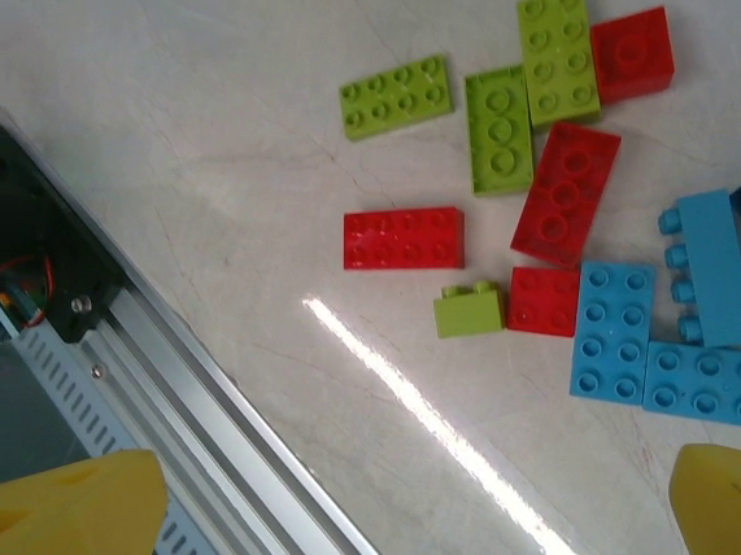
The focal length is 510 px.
Operator: Side offset from my fingertips to the metal rail near (x=169, y=359), in centimetres?
Robot: left by 16.5 centimetres
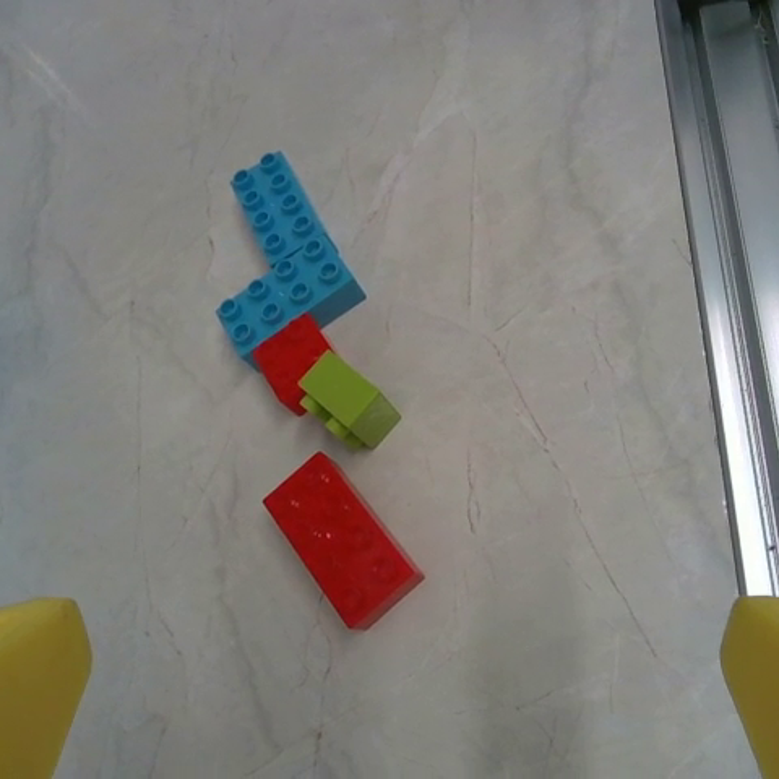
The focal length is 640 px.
Operator: Side offset from my fingertips to the small red brick near (x=288, y=359), in centimetres?
Robot: left by 4.9 centimetres
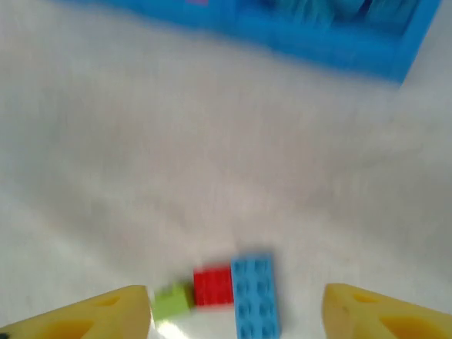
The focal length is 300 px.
Operator: Side offset from my fingertips to the light blue brick near (x=256, y=300), in centimetres?
Robot: right by 1.7 centimetres
